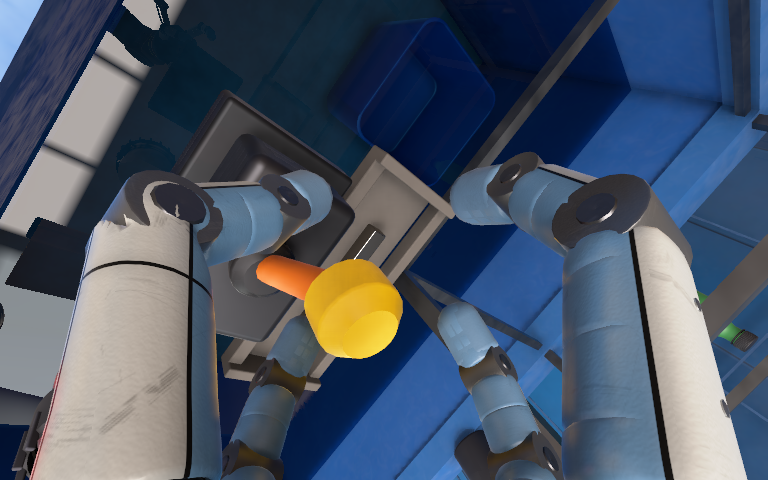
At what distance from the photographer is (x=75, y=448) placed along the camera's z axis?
0.128 ft

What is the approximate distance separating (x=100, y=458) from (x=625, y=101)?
3.613 feet

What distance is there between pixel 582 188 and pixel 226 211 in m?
0.07

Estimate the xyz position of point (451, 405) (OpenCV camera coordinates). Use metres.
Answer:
(0.162, 0.398, 0.871)

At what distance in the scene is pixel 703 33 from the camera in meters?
0.63

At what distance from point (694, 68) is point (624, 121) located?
0.16 meters

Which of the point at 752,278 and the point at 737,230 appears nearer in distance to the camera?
the point at 752,278

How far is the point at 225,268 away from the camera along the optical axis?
21.6cm

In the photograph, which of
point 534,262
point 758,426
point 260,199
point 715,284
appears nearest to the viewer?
point 260,199

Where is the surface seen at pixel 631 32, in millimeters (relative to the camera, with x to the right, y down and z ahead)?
(503, -422, 737)

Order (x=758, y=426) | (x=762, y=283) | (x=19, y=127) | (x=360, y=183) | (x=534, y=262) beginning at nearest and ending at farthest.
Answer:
(x=762, y=283) < (x=360, y=183) < (x=19, y=127) < (x=534, y=262) < (x=758, y=426)

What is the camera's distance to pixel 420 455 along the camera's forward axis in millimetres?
863

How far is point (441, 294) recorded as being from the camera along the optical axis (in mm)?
530

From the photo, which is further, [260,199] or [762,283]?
[762,283]

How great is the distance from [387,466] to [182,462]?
103.8 centimetres

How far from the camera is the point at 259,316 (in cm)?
24.5

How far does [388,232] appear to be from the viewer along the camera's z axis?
41.0cm

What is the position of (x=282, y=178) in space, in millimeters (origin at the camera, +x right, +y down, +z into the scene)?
(-29, -17, 102)

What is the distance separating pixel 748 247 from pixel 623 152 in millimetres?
641

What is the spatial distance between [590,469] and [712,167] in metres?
0.92

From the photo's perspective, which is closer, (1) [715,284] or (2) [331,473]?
(2) [331,473]

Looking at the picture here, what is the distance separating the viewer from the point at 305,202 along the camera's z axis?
4.07 inches

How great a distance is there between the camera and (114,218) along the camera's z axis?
0.202 feet
